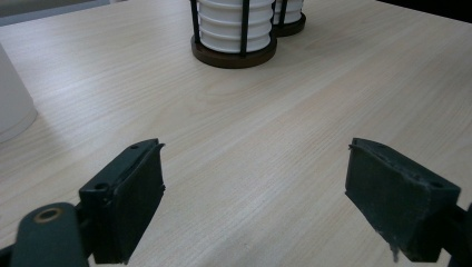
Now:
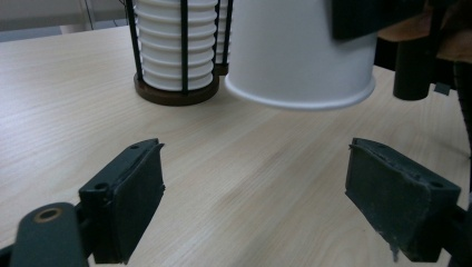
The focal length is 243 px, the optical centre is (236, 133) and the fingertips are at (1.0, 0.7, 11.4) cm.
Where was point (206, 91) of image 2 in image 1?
[264, 54]
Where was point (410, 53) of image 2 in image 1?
out of view
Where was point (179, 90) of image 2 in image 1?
[237, 52]
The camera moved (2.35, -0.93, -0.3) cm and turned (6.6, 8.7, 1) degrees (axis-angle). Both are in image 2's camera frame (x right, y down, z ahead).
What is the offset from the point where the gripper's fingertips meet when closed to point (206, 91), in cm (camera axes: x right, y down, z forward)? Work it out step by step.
Match in image 1: (264, 54)
Lens distortion: small
Without the rotation = (264, 54) rotated by (-6.6, -8.7, -1) degrees = (226, 84)
Parallax in x = 226 − 206 = 20 px
Pixels from centre = 226 − 236 = -10 px
Depth = (focal length × move right − pixels from centre × move ahead) / parallax = (243 × 2.35 − (-10) × (-0.3)) / 20 = (571.05 − 3) / 20 = 568.05 / 20 = 28.4 cm
Right of the camera = (x − centre x) × depth / focal length = (206 − 236) × 28.4 / 243 = -3.5 cm
Down from the camera = (y − centre y) × depth / focal length = (91 − 133) × 28.4 / 243 = -4.9 cm
From the fingertips = (right, down, depth) − fingertips = (-3.5, -4.9, 28.4) − (1.0, 0.7, 11.4) = (-4.5, -5.6, 17.0) cm
If I closed now, would that point be between the fingertips? no
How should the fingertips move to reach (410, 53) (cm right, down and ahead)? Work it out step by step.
Match in image 1: out of view, so can't triangulate
Depth ≈ 17.0 cm
Right of the camera ≈ 12.4 cm
Down from the camera ≈ -5.7 cm
From the fingertips = (right, down, depth) − fingertips = (12.4, -5.7, 17.0) − (1.0, 0.7, 11.4) = (11.4, -6.4, 5.6) cm
If I closed now, would that point be between the fingertips? no
